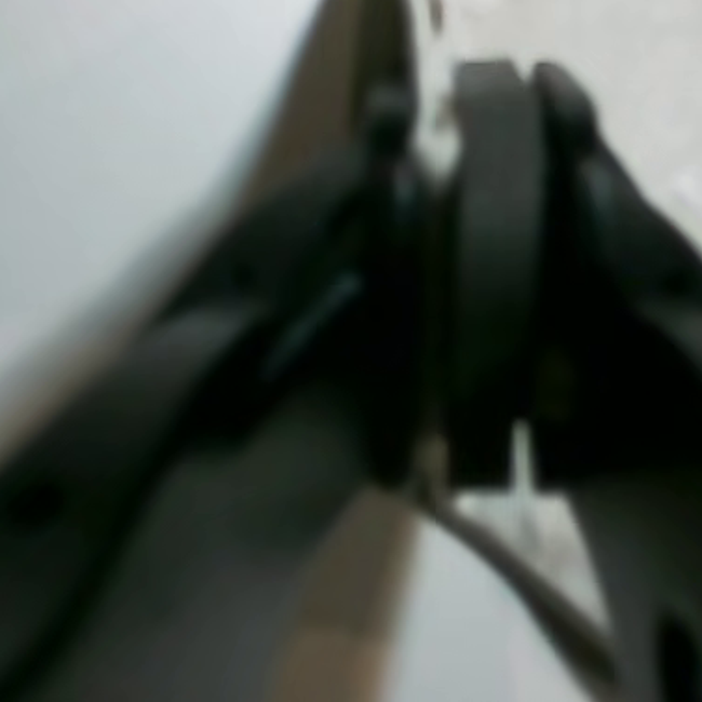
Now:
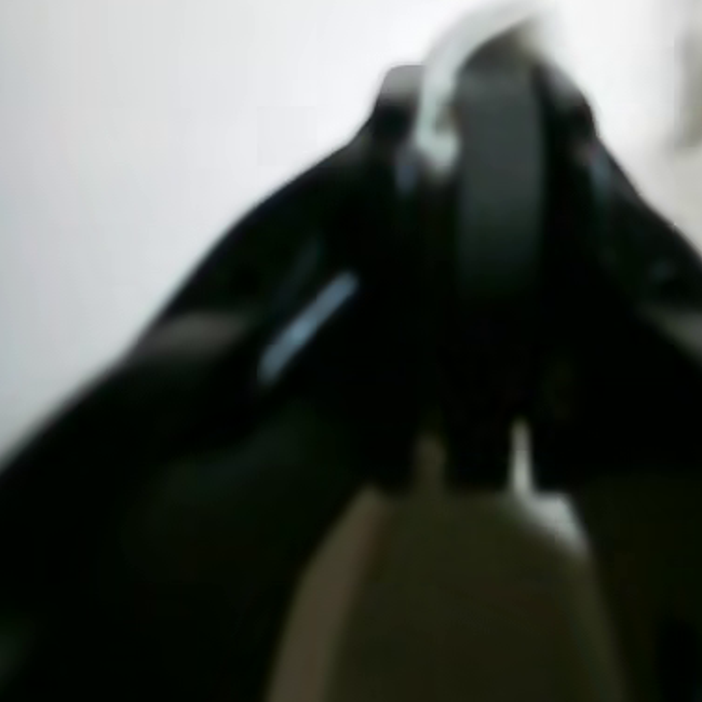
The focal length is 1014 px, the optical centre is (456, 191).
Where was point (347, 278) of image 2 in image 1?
on the gripper
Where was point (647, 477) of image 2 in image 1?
on the gripper
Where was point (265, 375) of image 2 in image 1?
on the gripper
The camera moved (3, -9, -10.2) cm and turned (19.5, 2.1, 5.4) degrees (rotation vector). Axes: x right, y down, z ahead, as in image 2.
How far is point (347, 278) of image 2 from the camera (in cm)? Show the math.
Same point in image 1: it moves with the camera, so can't triangulate
Estimated depth ≈ 8.8 cm
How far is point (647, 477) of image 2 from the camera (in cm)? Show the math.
Same point in image 1: it moves with the camera, so can't triangulate
Estimated depth ≈ 8.2 cm
